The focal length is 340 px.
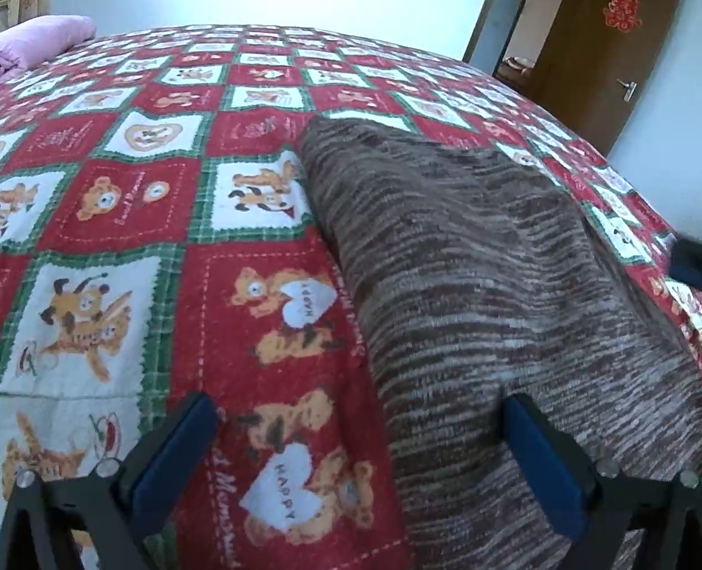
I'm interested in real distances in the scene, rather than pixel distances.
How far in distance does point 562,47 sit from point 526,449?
2.94m

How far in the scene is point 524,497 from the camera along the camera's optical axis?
0.09 metres

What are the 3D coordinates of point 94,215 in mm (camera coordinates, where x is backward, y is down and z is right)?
(-155, -42, -150)

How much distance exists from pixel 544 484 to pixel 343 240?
0.396 feet

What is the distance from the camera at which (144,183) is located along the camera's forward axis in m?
0.18

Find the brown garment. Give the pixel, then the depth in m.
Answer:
(483, 309), 0.116 m

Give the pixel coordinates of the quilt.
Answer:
[114, 231]

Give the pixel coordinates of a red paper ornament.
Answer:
(621, 9)

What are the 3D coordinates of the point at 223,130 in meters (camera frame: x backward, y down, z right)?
(-0.247, -0.127, -0.105)

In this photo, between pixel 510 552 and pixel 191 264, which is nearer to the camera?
pixel 510 552

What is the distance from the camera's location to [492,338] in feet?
0.37

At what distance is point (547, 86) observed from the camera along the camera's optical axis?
2.00 meters

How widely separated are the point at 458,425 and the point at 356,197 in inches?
4.01

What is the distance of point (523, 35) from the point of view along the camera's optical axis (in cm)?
292.2

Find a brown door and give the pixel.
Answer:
(611, 58)

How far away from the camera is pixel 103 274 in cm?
13.3

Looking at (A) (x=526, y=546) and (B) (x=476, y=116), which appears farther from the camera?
(B) (x=476, y=116)

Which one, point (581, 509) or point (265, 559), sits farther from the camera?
point (265, 559)

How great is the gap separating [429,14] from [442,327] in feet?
7.32

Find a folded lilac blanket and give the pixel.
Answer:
(3, 58)

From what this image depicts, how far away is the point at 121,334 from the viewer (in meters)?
0.12

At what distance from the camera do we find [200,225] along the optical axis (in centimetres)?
16.9
